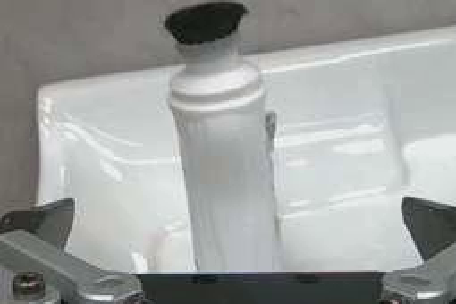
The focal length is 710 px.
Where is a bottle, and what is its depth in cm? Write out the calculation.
Position in the image: (228, 151)
Endpoints: (179, 145), (274, 130)
Apparent size = sqrt((274 - 179)^2 + (145 - 130)^2) = 96 px
Real size: about 3.9 cm
Depth = focal length * real size / apparent size = 710 * 3.9 / 96 = 28.8 cm
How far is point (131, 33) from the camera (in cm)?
44.0
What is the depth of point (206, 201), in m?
0.281
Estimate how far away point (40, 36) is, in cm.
43.3
